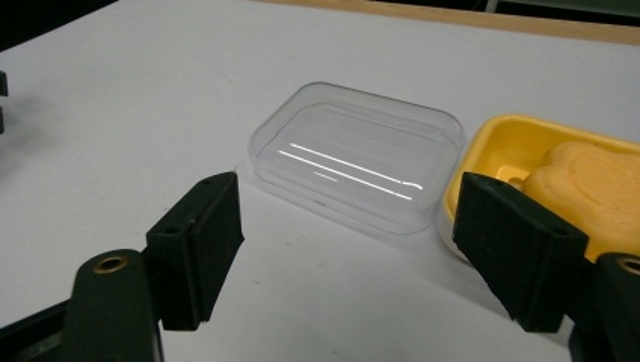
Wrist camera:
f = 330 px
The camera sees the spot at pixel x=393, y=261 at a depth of 18 cm.
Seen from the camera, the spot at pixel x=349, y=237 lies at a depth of 19 cm.
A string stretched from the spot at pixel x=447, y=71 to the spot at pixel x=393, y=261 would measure 20 cm.
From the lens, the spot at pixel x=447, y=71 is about 29 cm away.
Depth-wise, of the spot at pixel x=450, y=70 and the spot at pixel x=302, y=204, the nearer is the spot at pixel x=302, y=204.
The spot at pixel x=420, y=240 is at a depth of 18 cm.
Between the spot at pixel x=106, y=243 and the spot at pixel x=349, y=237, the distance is 15 cm.
